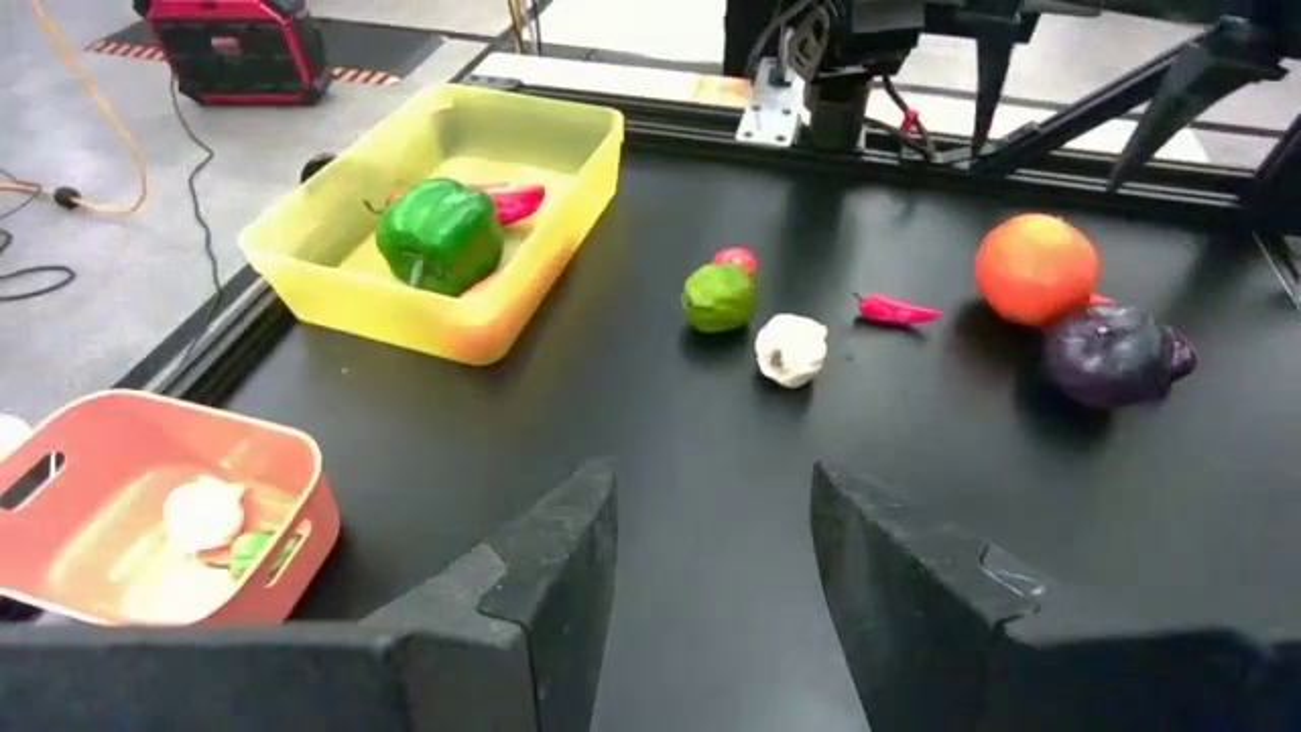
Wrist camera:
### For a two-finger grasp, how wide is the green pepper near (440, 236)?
3.2 inches

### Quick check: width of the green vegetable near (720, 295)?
1.9 inches

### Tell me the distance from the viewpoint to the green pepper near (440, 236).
17.1 inches

